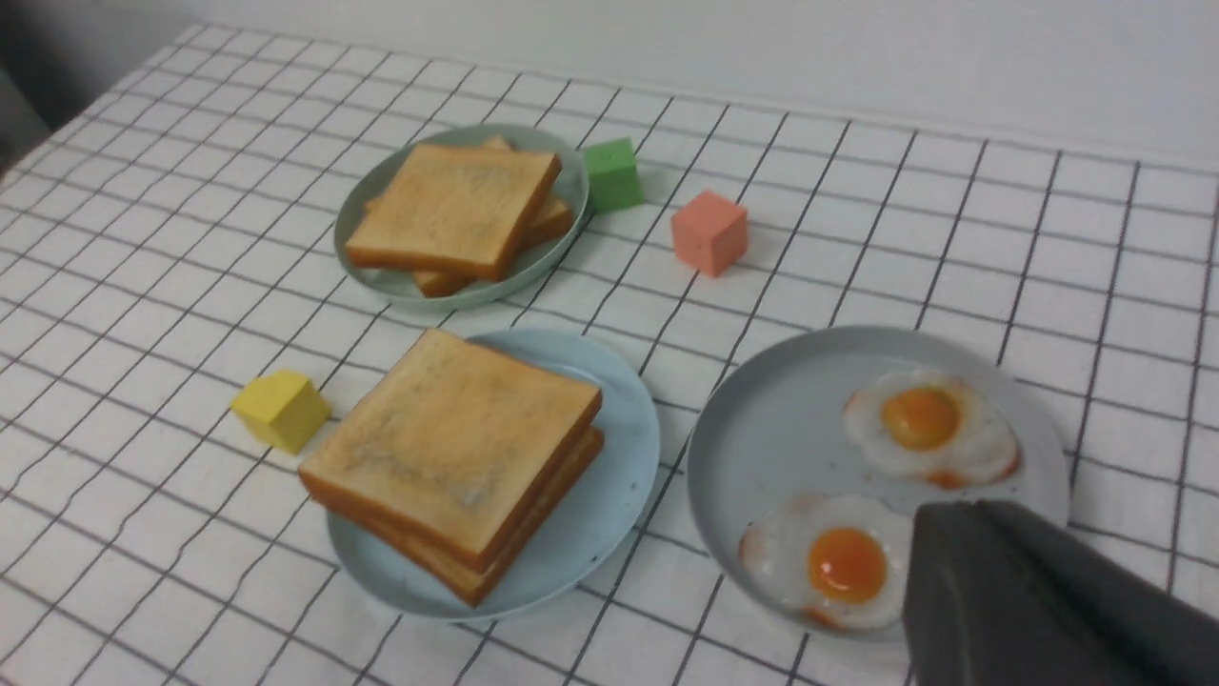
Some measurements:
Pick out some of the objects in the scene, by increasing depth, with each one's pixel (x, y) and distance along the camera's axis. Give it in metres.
- fried egg: [840, 562], 0.422 m
- toast slice: [471, 587], 0.436 m
- toast slice: [458, 441], 0.459 m
- fried egg: [930, 426], 0.463 m
- light blue plate: [600, 510], 0.476 m
- gray plate: [771, 433], 0.488 m
- yellow block: [283, 409], 0.518 m
- red block: [709, 233], 0.555 m
- toast slice: [467, 211], 0.604 m
- green plate: [398, 288], 0.611 m
- toast slice: [555, 218], 0.614 m
- green block: [614, 180], 0.622 m

